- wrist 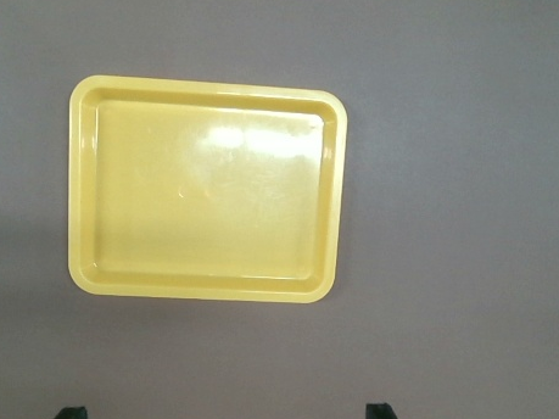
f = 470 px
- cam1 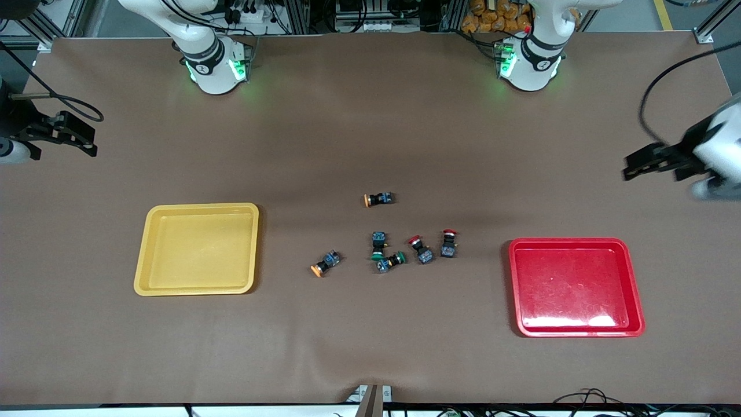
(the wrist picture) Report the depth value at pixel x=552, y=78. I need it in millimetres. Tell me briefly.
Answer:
Along the camera's viewing axis, pixel x=552, y=78 is 634 mm out.
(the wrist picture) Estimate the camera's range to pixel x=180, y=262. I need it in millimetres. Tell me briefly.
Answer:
Pixel x=180, y=262 is at a depth of 605 mm.
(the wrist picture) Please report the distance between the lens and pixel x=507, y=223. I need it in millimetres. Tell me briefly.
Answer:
The estimated depth of pixel x=507, y=223 from the camera is 642 mm.
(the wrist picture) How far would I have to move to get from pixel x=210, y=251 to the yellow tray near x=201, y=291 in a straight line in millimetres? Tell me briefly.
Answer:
The direct distance between pixel x=210, y=251 and the yellow tray near x=201, y=291 works out to 55 mm.
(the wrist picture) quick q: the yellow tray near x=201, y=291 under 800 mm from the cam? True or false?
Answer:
true
